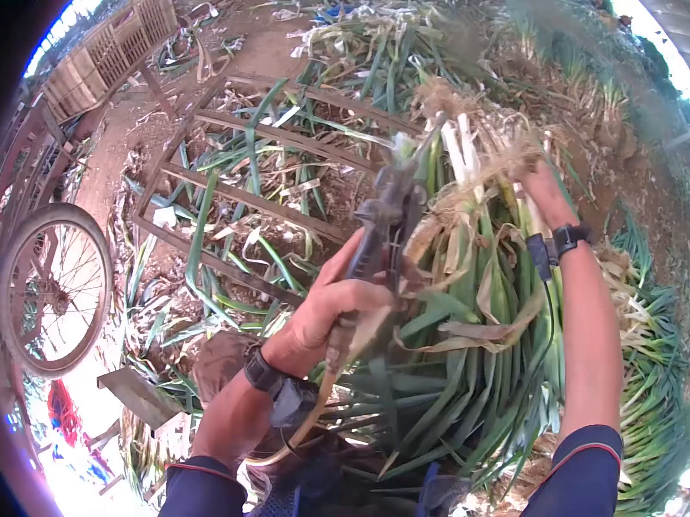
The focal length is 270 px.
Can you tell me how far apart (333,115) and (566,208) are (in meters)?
0.902

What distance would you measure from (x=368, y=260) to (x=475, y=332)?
26.4 centimetres

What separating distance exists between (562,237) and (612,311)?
12.4 centimetres

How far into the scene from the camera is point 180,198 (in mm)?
923

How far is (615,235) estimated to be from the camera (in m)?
0.994

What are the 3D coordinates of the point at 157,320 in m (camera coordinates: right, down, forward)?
(-0.760, 0.235, 0.844)

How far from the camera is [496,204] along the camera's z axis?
52.9 centimetres

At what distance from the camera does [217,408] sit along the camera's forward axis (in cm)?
25.1

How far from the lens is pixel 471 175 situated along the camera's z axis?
1.601ft

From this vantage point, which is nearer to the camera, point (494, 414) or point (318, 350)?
point (318, 350)

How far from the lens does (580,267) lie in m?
0.217

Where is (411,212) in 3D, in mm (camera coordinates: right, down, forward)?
(62, -44, 242)

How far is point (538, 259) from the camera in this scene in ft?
1.000

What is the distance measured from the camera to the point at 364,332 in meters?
0.316

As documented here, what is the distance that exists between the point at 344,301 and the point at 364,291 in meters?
0.018

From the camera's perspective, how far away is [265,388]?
258 millimetres

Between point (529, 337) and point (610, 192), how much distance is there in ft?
5.039

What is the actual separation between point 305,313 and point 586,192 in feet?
5.334

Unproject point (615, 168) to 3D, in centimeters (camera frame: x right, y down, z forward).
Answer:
(180.2, -65.3, 100.3)

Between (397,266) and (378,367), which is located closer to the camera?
(397,266)
